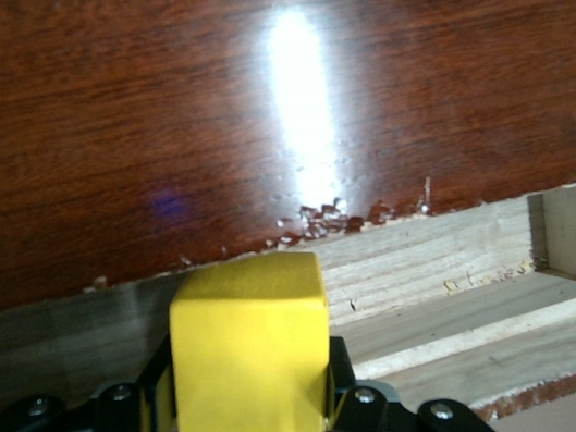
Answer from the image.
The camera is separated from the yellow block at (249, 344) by 13.1 centimetres.
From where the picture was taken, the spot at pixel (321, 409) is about 13.5 centimetres away.
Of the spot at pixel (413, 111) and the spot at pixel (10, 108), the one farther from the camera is the spot at pixel (413, 111).
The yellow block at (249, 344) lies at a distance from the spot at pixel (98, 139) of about 7.4 centimetres.
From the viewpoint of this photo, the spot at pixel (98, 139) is 10.0 centimetres away.
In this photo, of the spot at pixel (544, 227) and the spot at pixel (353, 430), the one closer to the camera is the spot at pixel (353, 430).
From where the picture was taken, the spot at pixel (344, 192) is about 11.5 centimetres away.
